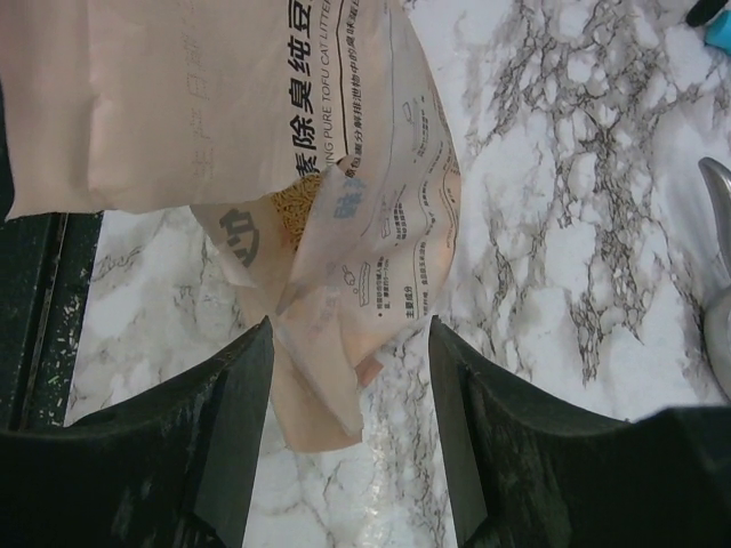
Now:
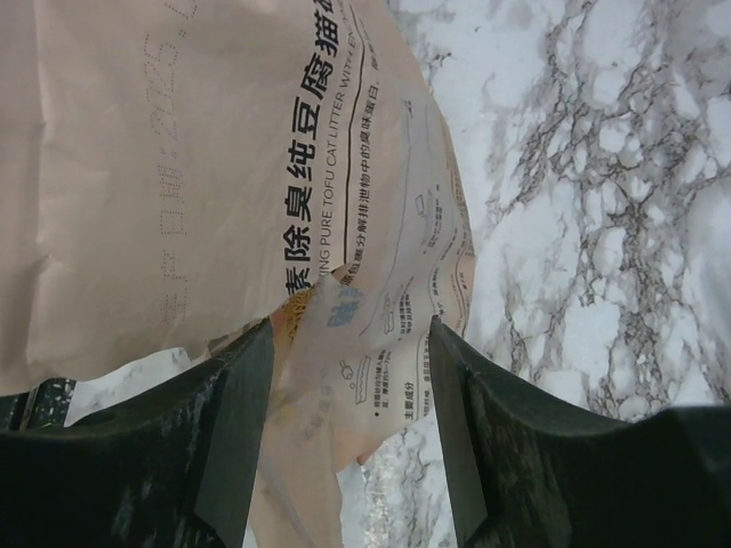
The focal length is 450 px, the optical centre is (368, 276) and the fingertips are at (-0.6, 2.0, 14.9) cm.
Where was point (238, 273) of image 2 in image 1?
[254, 148]
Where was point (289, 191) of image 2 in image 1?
[292, 82]
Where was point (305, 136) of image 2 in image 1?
[300, 33]
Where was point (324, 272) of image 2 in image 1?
[330, 162]
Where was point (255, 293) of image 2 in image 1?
[268, 171]
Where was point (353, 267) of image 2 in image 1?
[355, 161]
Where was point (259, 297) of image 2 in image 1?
[272, 175]
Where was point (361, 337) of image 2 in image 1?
[363, 238]
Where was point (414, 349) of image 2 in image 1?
[410, 256]
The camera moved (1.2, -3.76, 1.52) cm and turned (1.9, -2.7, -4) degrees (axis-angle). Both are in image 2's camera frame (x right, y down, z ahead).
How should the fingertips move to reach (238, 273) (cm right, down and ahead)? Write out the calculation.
In image 1: (254, 148)
Lens distortion: small
Without the rotation = (254, 148) rotated by (-1.9, 2.7, 4) degrees = (286, 158)
Parallax in y = 158 - 273 = -115 px
Pixels from centre = 158 - 276 = -118 px
Depth = (focal length × move down - pixels from centre × move ahead) / parallax = (450 × (-3.76) - (-118) × 1.52) / (-115) = (-1692 - (-179.36)) / (-115) = -1512.64 / (-115) = 13.2 cm
Right of the camera = (x - centre x) × depth / focal length = (238 - 368) × 13.2 / 450 = -3.8 cm
Down from the camera = (y - centre y) × depth / focal length = (273 - 276) × 13.2 / 450 = -0.1 cm
From the fingertips = (right, down, depth) - fingertips = (-3.8, -0.1, 13.2) - (-0.6, 2.0, 14.9) = (-3.2, -2.1, -1.7) cm
Would closing now pinch that exact spot? no
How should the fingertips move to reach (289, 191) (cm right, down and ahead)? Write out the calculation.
In image 1: (292, 82)
Lens distortion: small
Without the rotation = (292, 82) rotated by (-1.9, 2.7, 4) degrees = (327, 97)
Parallax in y = 97 - 191 = -94 px
Pixels from centre = 97 - 276 = -179 px
Depth = (focal length × move down - pixels from centre × move ahead) / parallax = (450 × (-3.76) - (-179) × 1.52) / (-94) = (-1692 - (-272.08)) / (-94) = -1419.92 / (-94) = 15.1 cm
Right of the camera = (x - centre x) × depth / focal length = (289 - 368) × 15.1 / 450 = -2.7 cm
Down from the camera = (y - centre y) × depth / focal length = (191 - 276) × 15.1 / 450 = -2.9 cm
From the fingertips = (right, down, depth) - fingertips = (-2.7, -2.9, 15.1) - (-0.6, 2.0, 14.9) = (-2.1, -4.9, 0.2) cm
Would closing now pinch that exact spot? no
